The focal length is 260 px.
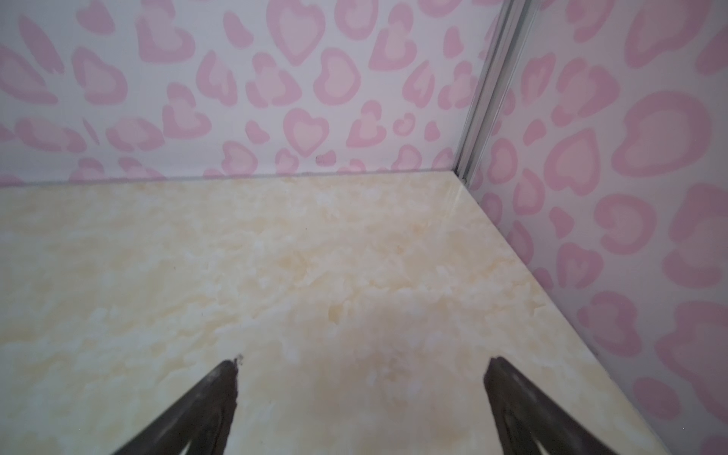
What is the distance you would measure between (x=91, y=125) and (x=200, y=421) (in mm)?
485

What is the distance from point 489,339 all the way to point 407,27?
383 mm

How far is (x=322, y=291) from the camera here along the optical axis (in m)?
0.27

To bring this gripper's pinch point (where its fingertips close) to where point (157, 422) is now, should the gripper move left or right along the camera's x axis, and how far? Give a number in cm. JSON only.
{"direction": "left", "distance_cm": 5.2}

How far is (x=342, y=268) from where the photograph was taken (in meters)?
0.30

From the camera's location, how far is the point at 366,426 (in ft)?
0.64

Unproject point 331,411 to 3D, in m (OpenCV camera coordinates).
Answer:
(-0.024, 0.133, 0.199)

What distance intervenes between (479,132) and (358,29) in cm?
25.3

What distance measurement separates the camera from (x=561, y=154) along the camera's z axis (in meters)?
0.33

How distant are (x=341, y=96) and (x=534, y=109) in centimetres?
28.0

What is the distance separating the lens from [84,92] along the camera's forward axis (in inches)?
13.36

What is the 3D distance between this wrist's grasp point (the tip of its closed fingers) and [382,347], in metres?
0.15

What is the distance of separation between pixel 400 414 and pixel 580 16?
43.6 cm

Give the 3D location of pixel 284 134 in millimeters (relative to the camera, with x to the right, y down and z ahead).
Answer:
(-126, -144, 416)

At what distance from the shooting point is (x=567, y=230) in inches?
12.76

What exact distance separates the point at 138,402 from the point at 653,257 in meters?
0.46

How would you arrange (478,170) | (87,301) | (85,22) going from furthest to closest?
(478,170) → (85,22) → (87,301)

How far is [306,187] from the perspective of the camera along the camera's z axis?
40.4 cm

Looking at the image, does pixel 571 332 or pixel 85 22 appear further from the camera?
pixel 85 22

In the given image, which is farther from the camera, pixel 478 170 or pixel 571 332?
pixel 478 170

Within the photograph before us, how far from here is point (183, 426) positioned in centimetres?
6.6

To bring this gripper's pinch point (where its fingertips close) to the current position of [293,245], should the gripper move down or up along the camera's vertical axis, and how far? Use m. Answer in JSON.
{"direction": "up", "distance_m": 0.030}

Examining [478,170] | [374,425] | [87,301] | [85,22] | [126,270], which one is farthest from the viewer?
[478,170]

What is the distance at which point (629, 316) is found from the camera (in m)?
0.26

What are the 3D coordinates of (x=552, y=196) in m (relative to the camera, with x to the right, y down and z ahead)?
(0.255, -0.041, 0.342)

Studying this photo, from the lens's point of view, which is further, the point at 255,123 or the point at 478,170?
the point at 478,170

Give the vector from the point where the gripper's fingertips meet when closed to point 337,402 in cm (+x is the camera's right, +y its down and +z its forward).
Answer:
(-1.9, 7.9, 10.9)
